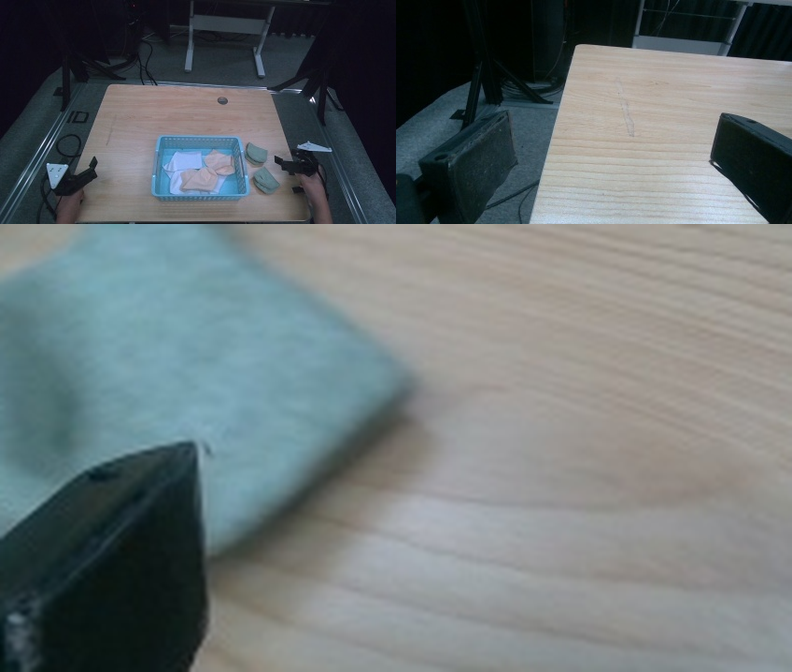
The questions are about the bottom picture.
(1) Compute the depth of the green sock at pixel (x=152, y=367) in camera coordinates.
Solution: 6.7 inches
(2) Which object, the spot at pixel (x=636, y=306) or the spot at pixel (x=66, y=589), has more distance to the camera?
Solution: the spot at pixel (x=636, y=306)
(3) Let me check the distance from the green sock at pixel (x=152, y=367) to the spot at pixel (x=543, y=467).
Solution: 3.0 inches
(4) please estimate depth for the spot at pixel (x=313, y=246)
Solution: 7.8 inches
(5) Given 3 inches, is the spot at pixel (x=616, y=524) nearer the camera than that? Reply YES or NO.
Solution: NO
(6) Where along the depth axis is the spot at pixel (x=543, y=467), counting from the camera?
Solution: 6.3 inches
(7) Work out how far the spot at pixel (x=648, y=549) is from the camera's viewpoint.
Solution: 5.8 inches
